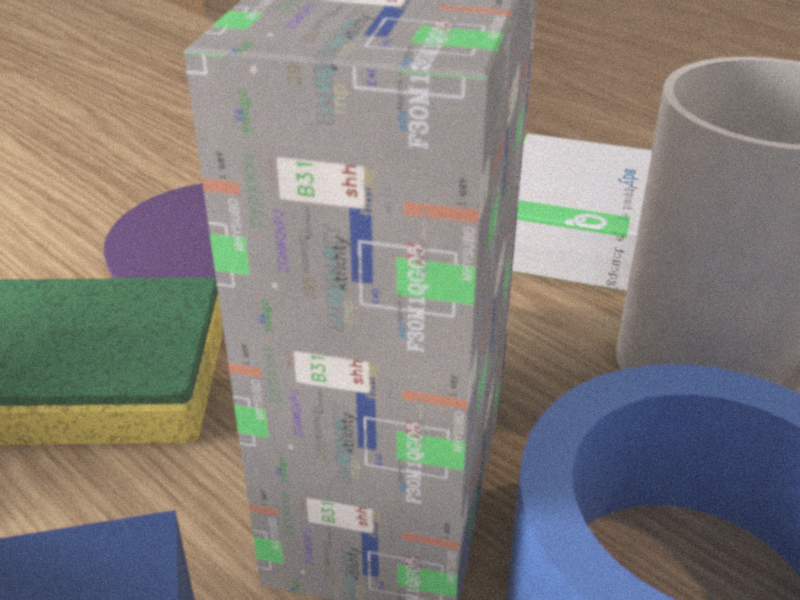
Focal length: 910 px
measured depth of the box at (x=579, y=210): 38.9 centimetres.
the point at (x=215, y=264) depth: 20.2 centimetres.
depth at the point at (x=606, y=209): 39.0 centimetres.
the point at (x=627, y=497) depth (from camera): 29.1 centimetres.
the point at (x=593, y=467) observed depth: 27.1 centimetres.
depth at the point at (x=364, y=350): 20.7 centimetres.
